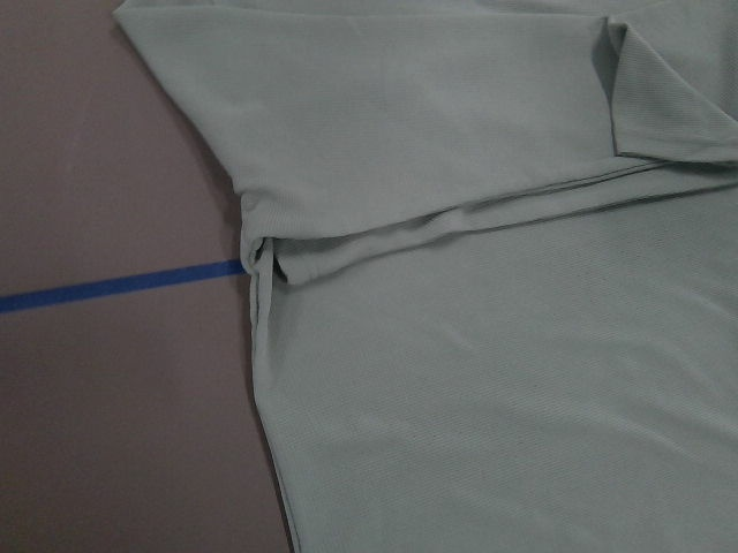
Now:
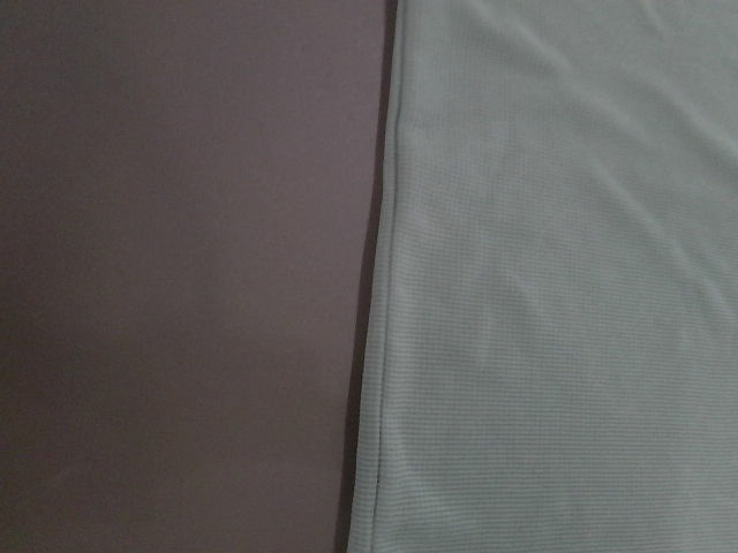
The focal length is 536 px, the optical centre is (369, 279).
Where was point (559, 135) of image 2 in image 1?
[420, 486]
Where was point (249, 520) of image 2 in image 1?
out of view
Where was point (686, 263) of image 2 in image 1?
[556, 520]
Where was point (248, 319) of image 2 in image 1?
out of view
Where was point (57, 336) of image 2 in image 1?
out of view
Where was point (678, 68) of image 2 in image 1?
[497, 366]
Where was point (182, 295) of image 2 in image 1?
out of view
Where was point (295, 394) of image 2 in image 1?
out of view
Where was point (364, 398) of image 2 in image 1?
out of view
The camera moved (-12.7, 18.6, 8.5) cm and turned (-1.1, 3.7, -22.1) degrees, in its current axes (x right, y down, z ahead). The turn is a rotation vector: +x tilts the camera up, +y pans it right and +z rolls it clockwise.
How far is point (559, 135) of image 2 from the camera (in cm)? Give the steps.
Match in image 1: (420, 486)
Lens distortion: small
Corrected for the turn = (420, 486) rotated by (1.1, -3.7, 22.1) degrees = (307, 472)
Shift in y = 472 - 135 = 337 px
Pixels from centre = 472 - 279 = 193 px
Depth = (focal length * move down - pixels from centre * move ahead) / shift = (536 * 18.6 - 193 * 8.5) / 337 = (9969.6 - 1640.5) / 337 = 8329.1 / 337 = 24.7 cm
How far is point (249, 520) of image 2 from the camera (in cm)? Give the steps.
Match in image 1: out of view, so can't triangulate
Depth: about 18.7 cm
